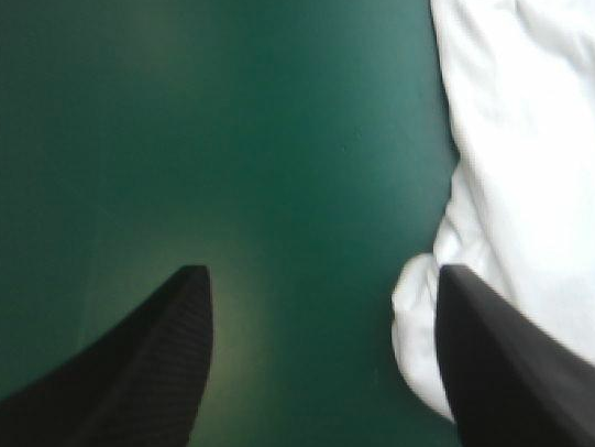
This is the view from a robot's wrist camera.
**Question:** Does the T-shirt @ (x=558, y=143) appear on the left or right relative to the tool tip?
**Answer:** right

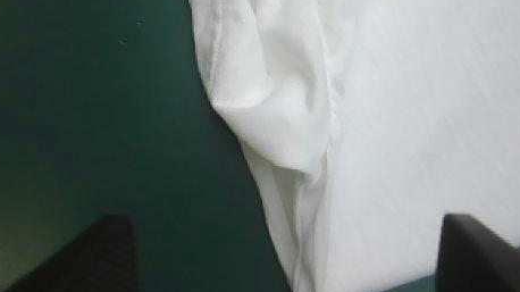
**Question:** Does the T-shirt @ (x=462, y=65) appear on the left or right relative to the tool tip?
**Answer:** right

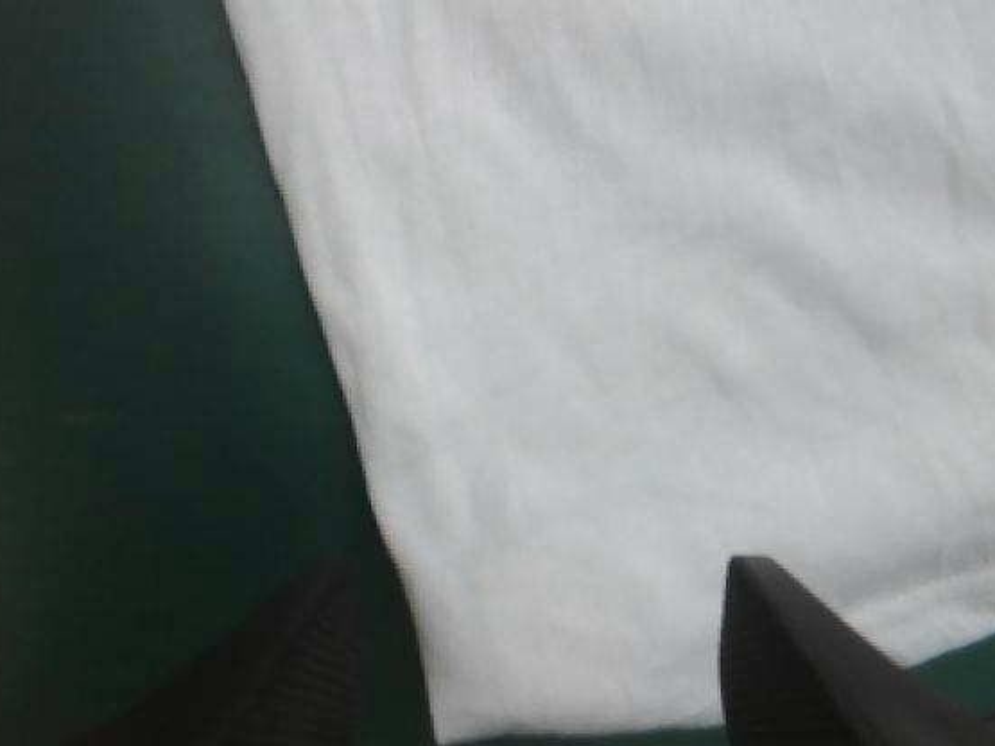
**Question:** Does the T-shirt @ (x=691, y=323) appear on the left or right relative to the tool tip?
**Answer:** right

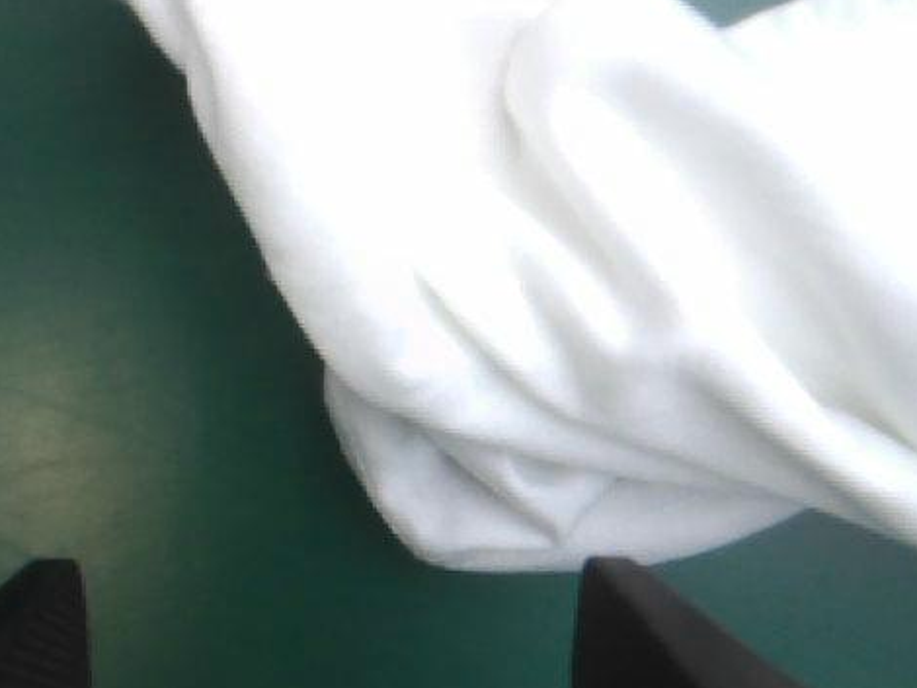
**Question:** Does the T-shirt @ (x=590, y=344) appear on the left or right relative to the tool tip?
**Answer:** right

